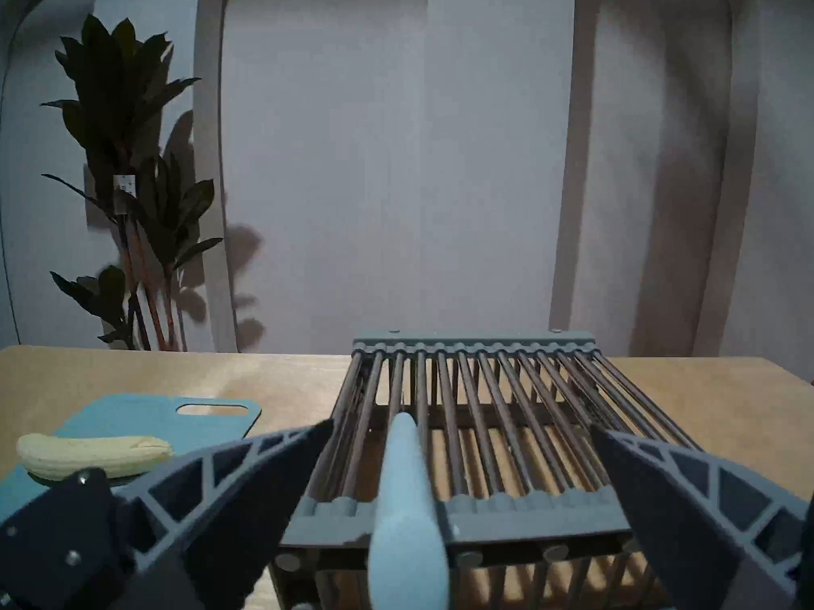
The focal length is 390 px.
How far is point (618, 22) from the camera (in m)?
1.383
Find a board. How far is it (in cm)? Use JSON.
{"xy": [127, 420], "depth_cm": 33.0}
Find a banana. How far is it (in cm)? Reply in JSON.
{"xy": [96, 454], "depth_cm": 24.4}
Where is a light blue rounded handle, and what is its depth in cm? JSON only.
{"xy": [407, 536], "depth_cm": 9.0}
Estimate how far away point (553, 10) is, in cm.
119.7
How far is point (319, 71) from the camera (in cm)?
136.3
